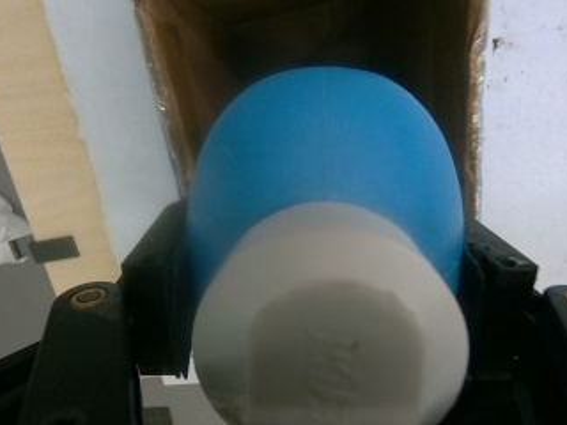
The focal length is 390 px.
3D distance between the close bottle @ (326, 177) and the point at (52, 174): 12.6 in
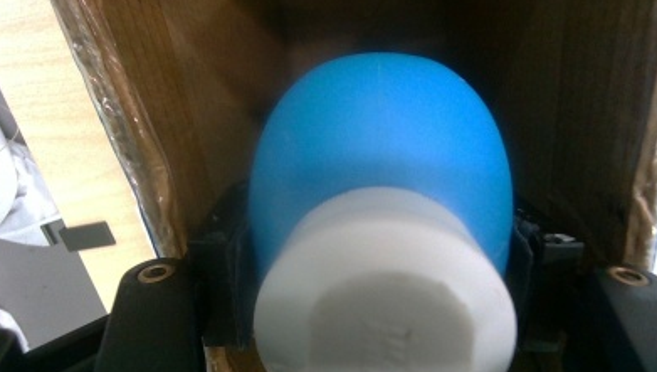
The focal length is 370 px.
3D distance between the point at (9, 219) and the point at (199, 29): 50.1 in
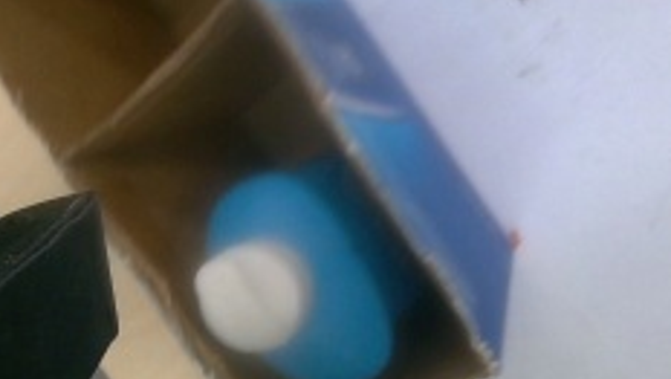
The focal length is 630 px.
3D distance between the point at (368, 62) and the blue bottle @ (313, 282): 5.5 in
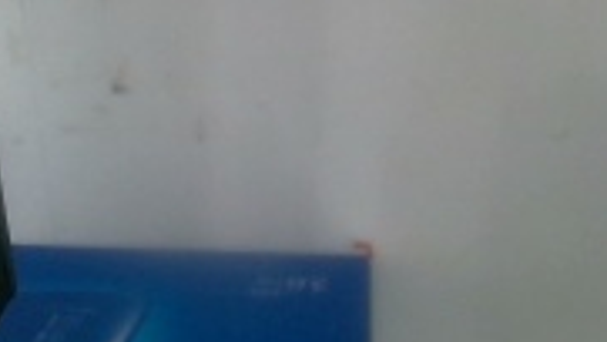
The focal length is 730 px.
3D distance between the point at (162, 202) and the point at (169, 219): 0.4 in
